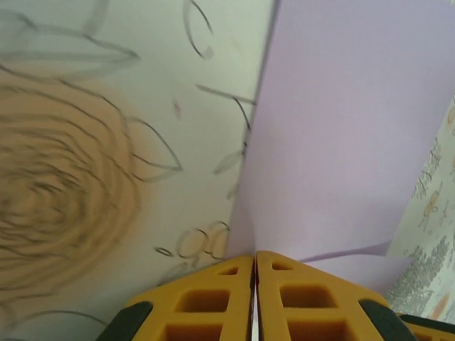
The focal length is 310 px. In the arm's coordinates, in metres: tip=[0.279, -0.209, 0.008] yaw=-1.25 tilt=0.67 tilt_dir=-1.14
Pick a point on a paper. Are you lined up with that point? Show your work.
Paper: at (367, 56)
Going straight down, the gripper lands at: (251, 265)
Offset right in the image ≈ 0.047 m
Offset up in the image ≈ 0.058 m
Image right, in the arm's axes = (cos(yaw), sin(yaw)) = (cos(-1.25), sin(-1.25)) = (0.315, -0.949)
Image up, in the arm's axes = (-sin(yaw), cos(yaw)) = (0.949, 0.315)
Move = offset right · image right + offset up · image up = 0.047 · (0.315, -0.949) + 0.058 · (0.949, 0.315) = (0.070, -0.026) m
Target = tip + move = (0.279, -0.209) + (0.070, -0.026) = (0.349, -0.235) m
Length of the move = √(0.070² + (-0.026)²) = 0.075 m
Lined up (within 0.02 m)? 0.075 ≥ 0.02, so no
